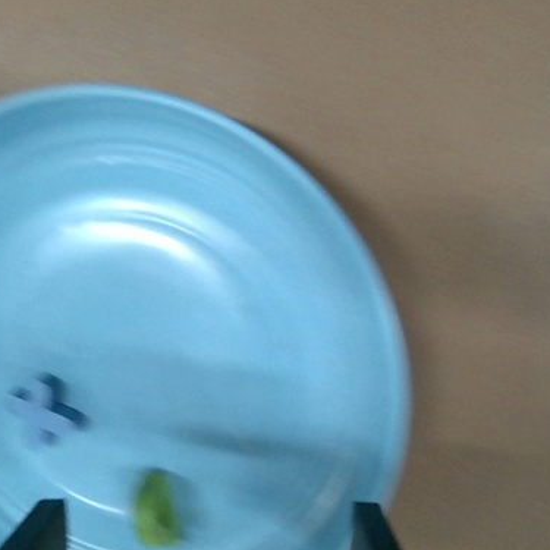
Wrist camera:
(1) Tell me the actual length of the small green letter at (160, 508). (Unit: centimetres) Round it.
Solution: 3
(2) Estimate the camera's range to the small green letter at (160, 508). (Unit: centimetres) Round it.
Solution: 21
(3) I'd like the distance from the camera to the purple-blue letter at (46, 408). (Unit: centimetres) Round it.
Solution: 21
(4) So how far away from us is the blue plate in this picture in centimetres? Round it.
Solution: 20
